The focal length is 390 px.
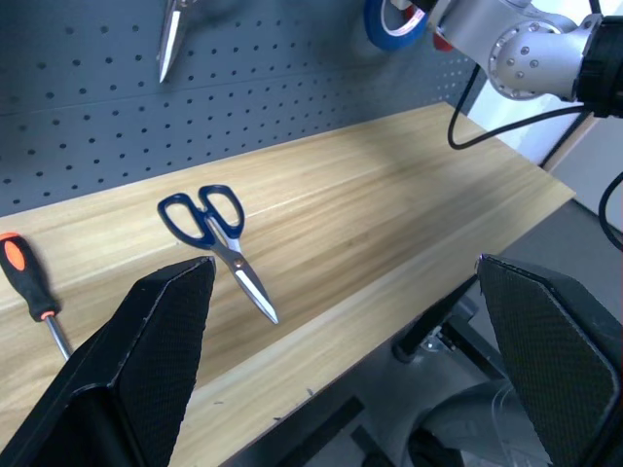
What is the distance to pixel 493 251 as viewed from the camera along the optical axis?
47.7 cm

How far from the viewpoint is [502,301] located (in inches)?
3.62

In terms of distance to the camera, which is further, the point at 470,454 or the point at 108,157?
the point at 470,454

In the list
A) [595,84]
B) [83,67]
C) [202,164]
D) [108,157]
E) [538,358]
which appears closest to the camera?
[538,358]

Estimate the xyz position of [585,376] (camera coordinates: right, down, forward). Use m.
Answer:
(0.047, 0.024, 0.064)

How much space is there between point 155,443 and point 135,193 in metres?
0.384

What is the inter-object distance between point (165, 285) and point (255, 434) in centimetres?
24.5

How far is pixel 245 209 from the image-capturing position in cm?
42.8

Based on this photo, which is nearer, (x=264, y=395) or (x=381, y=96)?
(x=264, y=395)

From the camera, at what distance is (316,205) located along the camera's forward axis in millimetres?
458

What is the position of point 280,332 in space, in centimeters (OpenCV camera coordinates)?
(-2.5, 8.6, 34.0)

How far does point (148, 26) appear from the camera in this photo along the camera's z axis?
0.317 meters

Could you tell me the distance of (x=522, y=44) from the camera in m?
0.291

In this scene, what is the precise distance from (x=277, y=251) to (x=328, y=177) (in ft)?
0.485

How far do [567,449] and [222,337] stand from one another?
286 millimetres

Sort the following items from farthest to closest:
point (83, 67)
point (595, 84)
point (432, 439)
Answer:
point (432, 439)
point (83, 67)
point (595, 84)

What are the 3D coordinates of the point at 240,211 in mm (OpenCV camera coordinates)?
(-74, -26, 418)

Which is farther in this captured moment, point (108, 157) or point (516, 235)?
point (516, 235)

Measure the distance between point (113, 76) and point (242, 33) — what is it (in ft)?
0.425

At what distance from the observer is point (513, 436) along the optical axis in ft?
1.304

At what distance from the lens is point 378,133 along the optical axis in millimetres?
599

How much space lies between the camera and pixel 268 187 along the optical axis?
0.461 metres

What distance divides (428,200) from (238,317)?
0.308 meters
